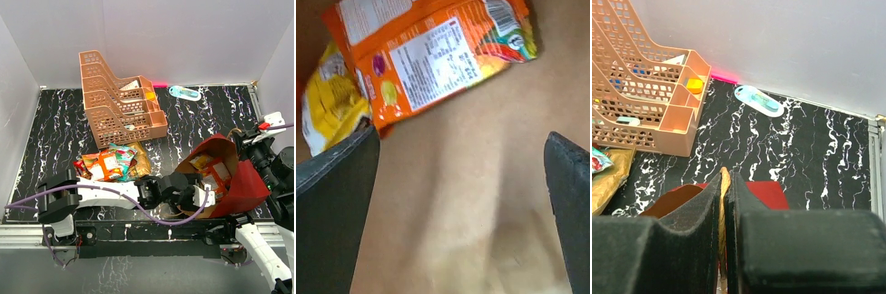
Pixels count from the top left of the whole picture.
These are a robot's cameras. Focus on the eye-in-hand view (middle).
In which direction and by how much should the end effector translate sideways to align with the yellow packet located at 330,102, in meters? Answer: Left by 0.10 meters
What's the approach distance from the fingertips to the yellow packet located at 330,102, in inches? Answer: 4 inches
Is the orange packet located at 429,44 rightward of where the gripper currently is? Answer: No
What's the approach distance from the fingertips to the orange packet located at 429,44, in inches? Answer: 5 inches
